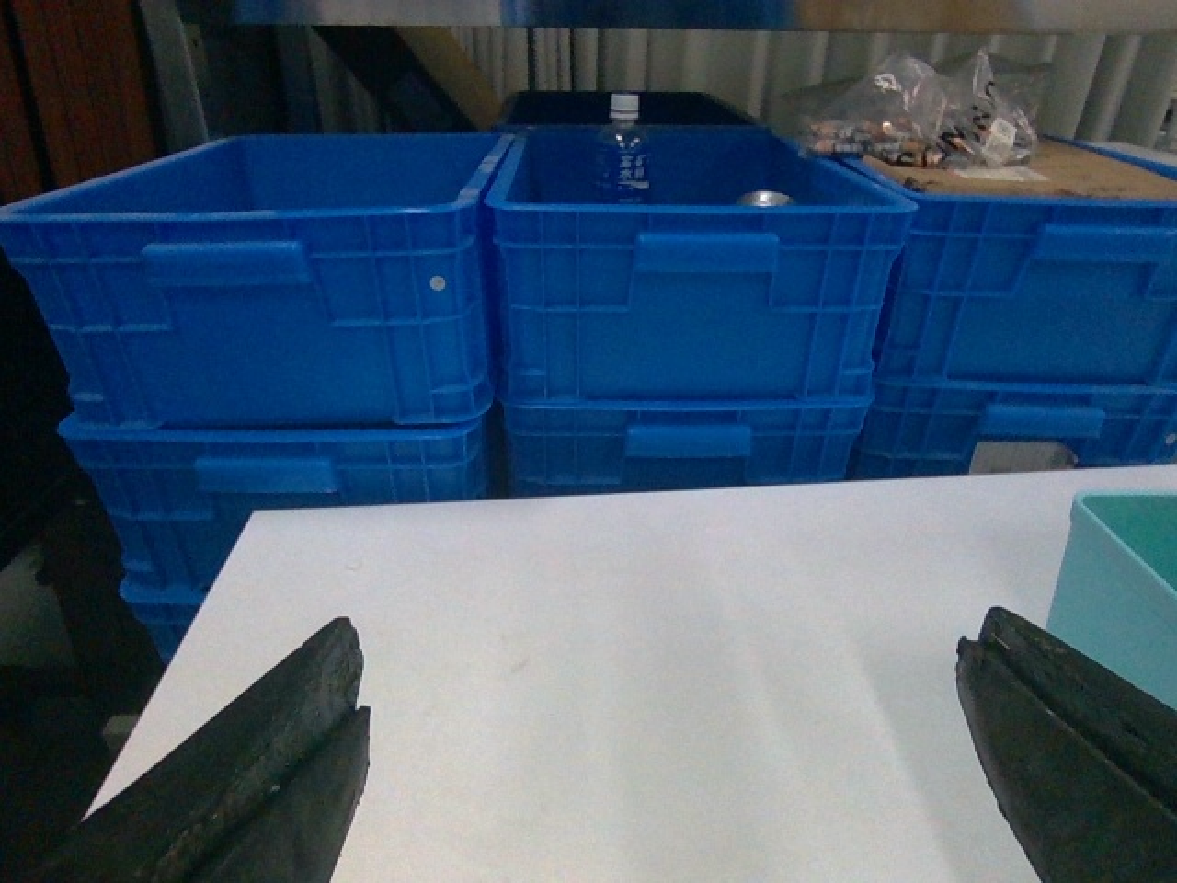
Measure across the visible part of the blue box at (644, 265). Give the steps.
Physical size ≈ 29.2 cm
Endpoints: (501, 267), (891, 264)
Size in the image = √((891 − 501)² + (267 − 264)²) = 390 px
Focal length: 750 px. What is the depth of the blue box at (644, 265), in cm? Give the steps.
Distance = focal length × physical size / size in the image = 750 × 29.2 / 390 = 56.2 cm
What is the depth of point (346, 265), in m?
0.49
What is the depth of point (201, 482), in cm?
56.1
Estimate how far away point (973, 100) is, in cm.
77.3
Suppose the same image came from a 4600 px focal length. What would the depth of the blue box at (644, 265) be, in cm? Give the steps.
Distance = focal length × physical size / size in the image = 4600 × 29.2 / 390 = 344.4 cm
